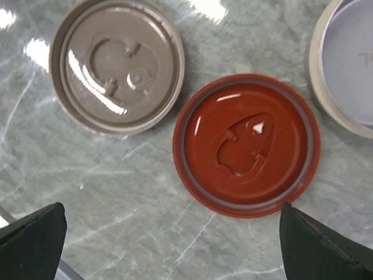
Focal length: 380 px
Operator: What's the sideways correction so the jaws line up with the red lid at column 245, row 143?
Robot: I'd say 5.6 cm right.
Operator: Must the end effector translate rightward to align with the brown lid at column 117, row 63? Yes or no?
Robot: no
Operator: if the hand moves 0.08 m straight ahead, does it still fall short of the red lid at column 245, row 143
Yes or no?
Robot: yes
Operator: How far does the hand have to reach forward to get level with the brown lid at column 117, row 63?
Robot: Approximately 19.1 cm.
